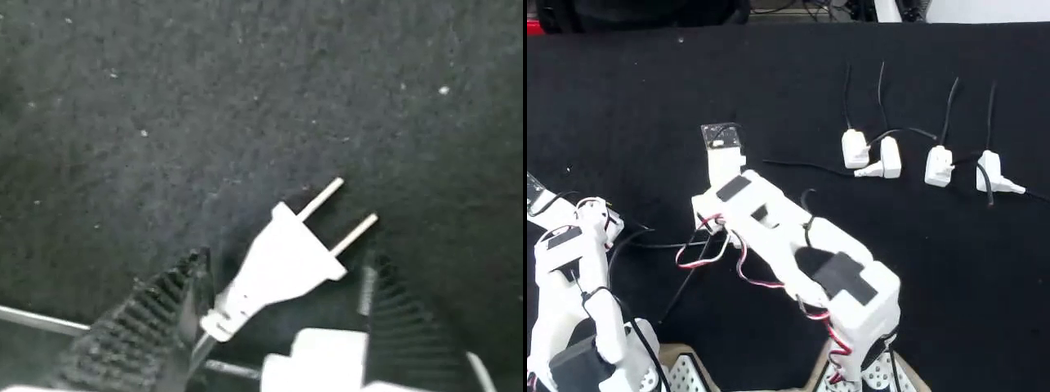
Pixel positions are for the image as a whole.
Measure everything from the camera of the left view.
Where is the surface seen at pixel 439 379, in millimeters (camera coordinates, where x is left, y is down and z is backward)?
(-33, 35, -84)

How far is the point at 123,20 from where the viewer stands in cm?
11.4

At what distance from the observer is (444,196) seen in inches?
4.37

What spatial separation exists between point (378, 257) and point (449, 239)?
0.018 m

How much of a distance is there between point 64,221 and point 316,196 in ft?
0.248

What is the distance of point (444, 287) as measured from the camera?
0.116m

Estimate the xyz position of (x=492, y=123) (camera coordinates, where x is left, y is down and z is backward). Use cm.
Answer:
(-5.4, -1.7, -10.5)

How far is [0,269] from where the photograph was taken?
0.455 feet

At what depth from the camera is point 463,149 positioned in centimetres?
10.8

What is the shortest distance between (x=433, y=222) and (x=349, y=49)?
0.157 feet

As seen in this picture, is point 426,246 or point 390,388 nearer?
point 390,388

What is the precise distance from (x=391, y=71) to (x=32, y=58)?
0.313 feet

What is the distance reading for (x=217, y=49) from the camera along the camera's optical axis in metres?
0.112

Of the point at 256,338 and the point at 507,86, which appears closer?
the point at 507,86

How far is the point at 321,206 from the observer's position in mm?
117

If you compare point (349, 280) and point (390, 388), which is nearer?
point (390, 388)

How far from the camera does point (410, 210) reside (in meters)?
0.113
